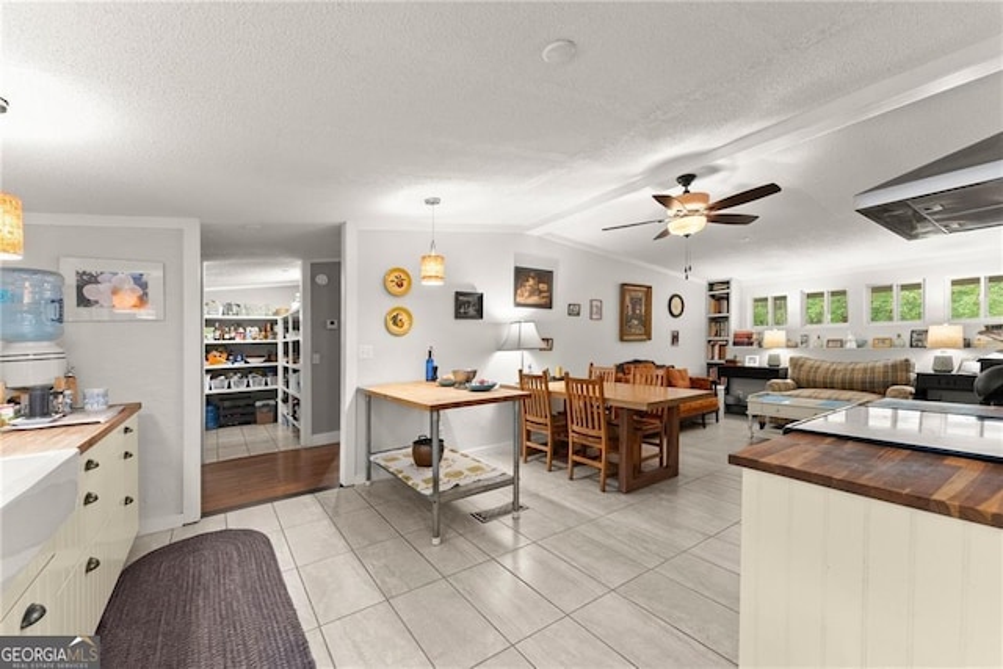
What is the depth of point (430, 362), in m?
4.023
